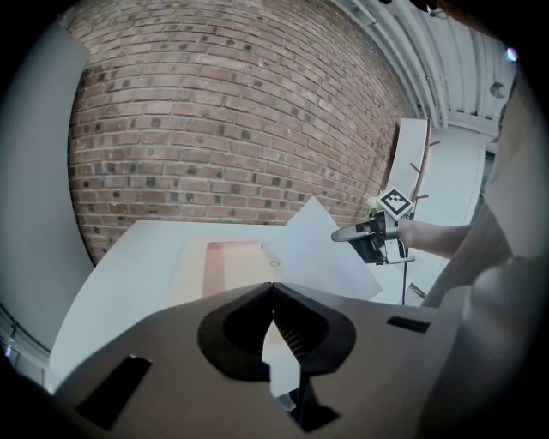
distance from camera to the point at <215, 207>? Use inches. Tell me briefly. I'd say 22.3 in.
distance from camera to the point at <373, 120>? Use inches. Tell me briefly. I'd say 27.6 in.
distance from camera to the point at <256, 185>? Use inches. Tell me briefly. I'd say 23.7 in.
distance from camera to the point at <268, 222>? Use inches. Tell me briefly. I'd say 28.3 in.
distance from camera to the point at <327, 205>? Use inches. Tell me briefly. I'd say 33.3 in.
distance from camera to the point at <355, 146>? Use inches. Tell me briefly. I'd say 28.9 in.
